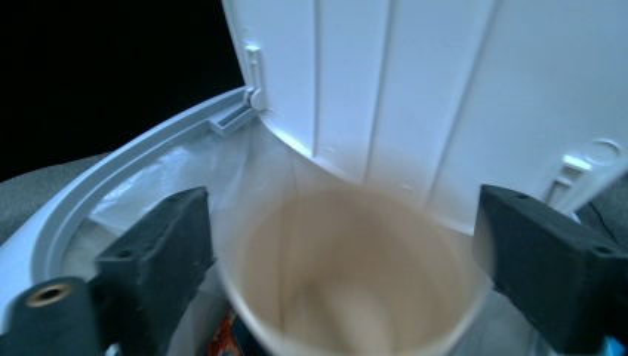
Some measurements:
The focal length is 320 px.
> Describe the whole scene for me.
A blurry beige cup is close to the camera, between two dark gripper fingers. Below it is an open white bin with a clear plastic liner, and its ridged white lid is raised behind the cup. There is a grey surface around the bin, and the upper left of the photo is very dark.
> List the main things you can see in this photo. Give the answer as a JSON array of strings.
["beige cup", "white bin", "raised white lid", "clear plastic liner", "two dark gripper fingers", "grey carpet"]
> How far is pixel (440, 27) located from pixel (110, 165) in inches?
It's about 5.8 inches.
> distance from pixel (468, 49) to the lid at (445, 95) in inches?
Roughly 0.7 inches in a straight line.
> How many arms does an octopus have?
An octopus has eight arms.
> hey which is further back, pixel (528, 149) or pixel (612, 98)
It would be pixel (528, 149).
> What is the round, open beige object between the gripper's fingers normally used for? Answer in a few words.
Holding drinks
